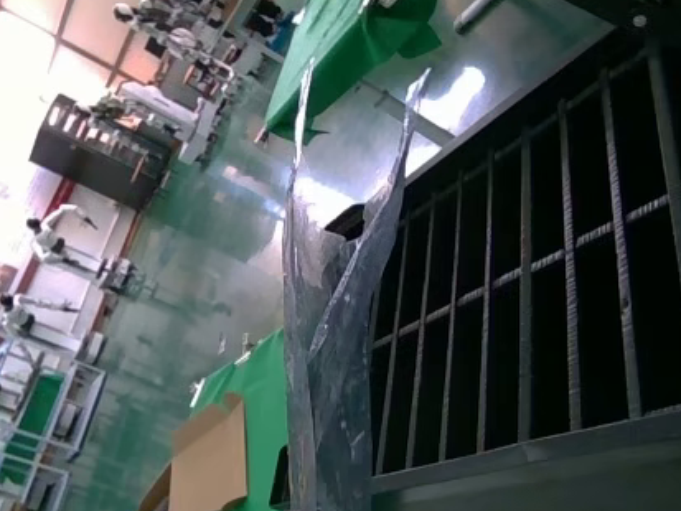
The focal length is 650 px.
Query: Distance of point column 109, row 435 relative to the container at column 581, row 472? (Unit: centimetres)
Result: ~535.8 centimetres
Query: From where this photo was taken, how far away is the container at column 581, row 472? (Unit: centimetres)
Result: I'd estimate 37.9 centimetres.
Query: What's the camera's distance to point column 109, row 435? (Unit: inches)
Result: Depth: 202.2 inches.
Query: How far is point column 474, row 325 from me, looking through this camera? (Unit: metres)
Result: About 0.556 metres from the camera.
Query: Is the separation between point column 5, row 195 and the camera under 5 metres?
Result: nope
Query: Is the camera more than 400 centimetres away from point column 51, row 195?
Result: yep
